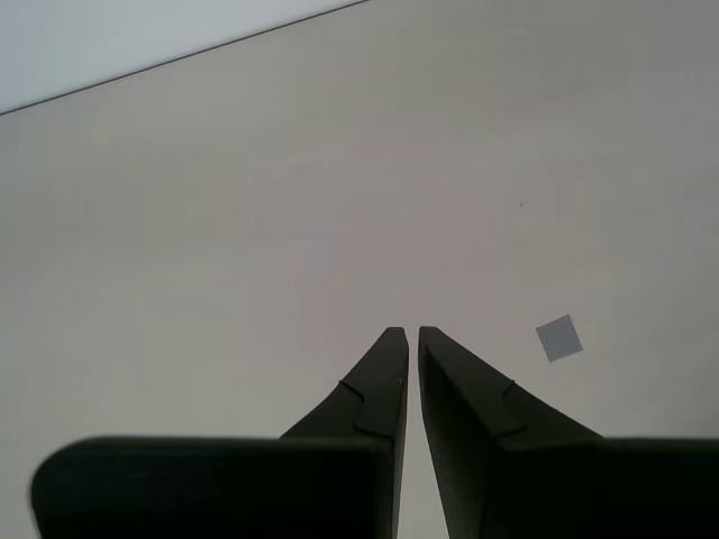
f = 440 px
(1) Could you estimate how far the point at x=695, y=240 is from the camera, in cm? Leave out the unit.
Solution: 28.8
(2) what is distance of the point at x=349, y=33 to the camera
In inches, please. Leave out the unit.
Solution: 13.5
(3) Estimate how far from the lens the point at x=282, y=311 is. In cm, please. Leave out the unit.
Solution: 30.8
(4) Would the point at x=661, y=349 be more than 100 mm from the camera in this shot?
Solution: Yes
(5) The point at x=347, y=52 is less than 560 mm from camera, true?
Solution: Yes
